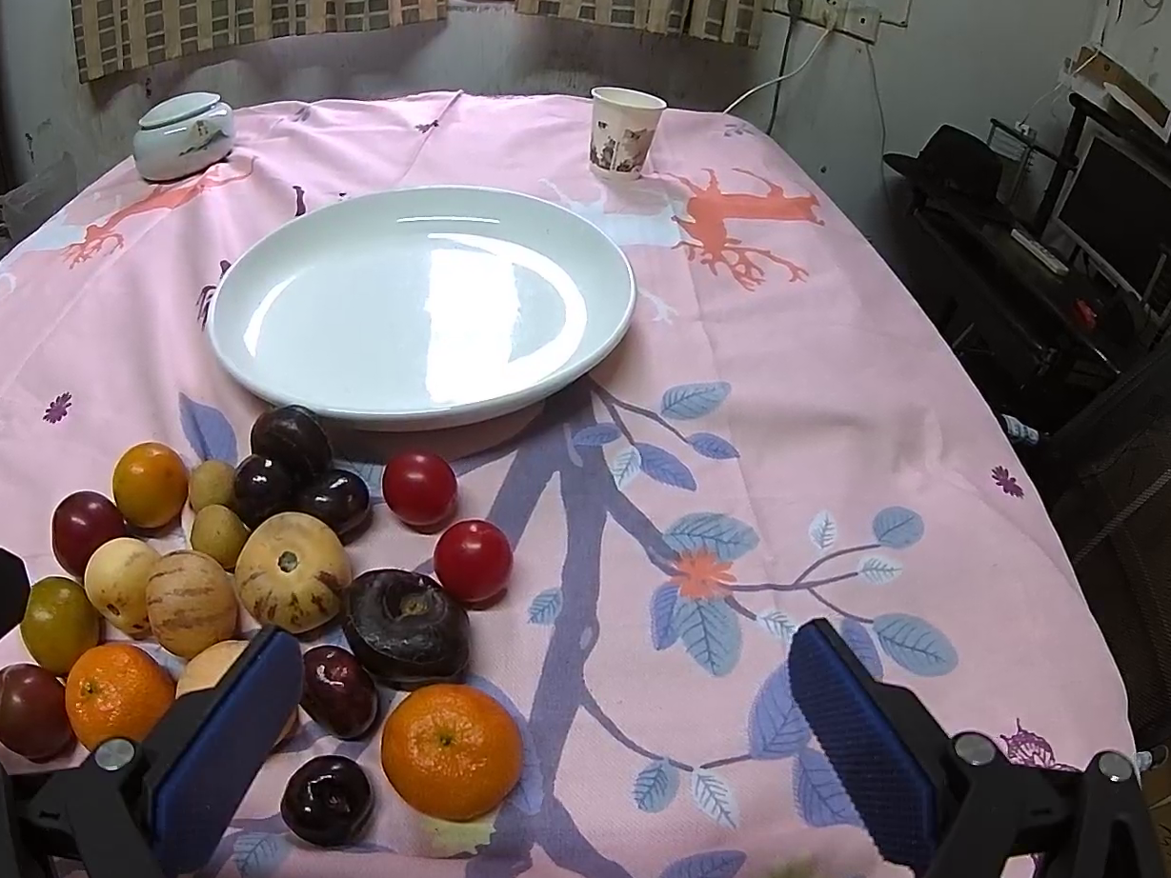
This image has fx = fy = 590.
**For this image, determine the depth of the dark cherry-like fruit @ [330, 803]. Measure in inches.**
5.8

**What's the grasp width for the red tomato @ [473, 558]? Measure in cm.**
2.9

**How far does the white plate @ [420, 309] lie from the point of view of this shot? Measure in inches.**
13.7

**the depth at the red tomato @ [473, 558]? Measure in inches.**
8.4

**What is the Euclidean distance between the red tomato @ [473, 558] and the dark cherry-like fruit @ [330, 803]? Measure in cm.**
10.3

